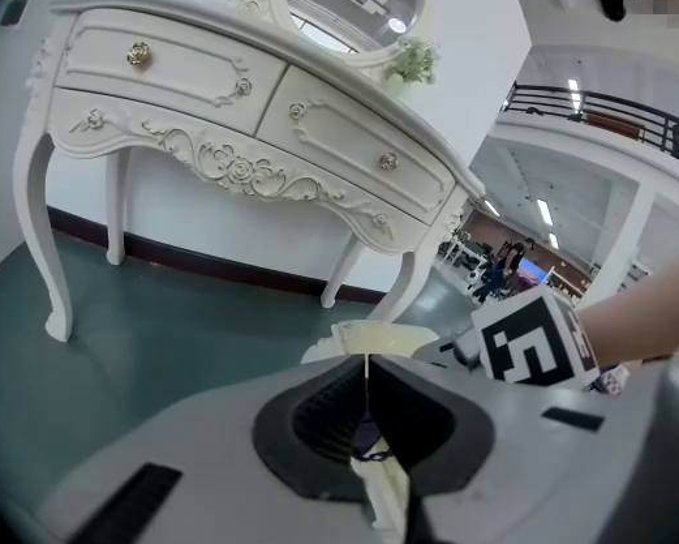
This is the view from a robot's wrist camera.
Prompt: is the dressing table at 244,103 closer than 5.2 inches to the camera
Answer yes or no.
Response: No

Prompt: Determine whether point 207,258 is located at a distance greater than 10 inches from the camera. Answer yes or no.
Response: Yes

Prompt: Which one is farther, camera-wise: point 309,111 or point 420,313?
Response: Point 420,313

